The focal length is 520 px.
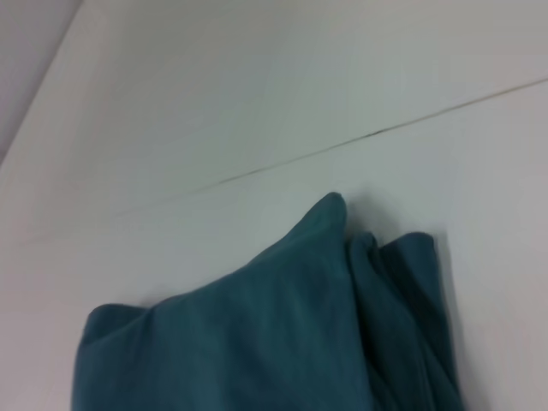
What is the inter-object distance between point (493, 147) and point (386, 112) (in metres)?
0.092

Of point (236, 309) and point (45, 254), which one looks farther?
point (45, 254)

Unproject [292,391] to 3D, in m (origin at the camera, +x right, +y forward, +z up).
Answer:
(0.007, 0.257, -0.091)

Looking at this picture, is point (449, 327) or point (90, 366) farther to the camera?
point (90, 366)

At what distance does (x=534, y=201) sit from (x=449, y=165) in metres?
0.059

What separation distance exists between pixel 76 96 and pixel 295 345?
0.684 meters

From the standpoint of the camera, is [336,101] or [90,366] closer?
[90,366]

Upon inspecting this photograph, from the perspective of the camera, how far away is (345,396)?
0.237 meters

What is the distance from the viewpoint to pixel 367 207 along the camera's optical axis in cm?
34.7

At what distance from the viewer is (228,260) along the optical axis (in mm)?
405

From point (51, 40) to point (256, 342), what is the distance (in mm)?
950

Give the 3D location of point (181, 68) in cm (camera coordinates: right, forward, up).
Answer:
(-11.9, 63.6, 16.9)

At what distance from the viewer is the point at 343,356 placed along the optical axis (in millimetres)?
249

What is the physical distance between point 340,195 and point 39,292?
0.390 m

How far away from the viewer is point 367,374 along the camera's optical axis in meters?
0.239

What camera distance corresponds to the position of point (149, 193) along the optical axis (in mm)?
532

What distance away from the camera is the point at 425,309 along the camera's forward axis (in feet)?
0.898

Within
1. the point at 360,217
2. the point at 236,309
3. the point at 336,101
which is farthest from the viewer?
the point at 336,101

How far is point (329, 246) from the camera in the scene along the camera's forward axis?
0.303m

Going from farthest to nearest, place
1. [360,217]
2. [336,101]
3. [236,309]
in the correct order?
[336,101], [360,217], [236,309]

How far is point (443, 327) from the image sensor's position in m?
0.266

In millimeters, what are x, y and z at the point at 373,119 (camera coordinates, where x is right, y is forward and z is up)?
(71, 387, 66)

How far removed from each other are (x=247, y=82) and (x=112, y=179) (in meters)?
0.199
